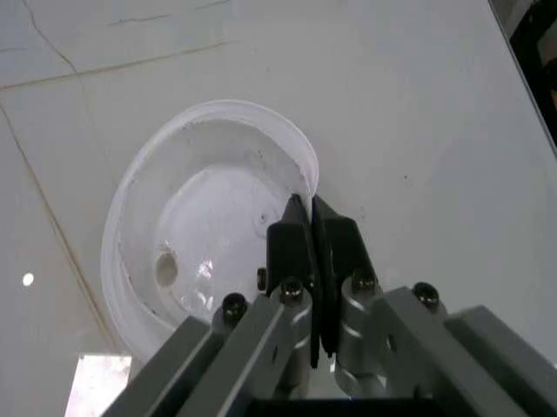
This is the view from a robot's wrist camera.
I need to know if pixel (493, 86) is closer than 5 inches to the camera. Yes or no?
No.

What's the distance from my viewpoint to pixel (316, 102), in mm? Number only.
173

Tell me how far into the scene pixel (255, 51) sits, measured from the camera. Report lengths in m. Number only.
0.191

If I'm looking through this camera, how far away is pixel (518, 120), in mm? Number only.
168

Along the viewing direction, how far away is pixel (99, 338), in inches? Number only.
4.8

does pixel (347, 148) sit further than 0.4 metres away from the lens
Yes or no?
No.

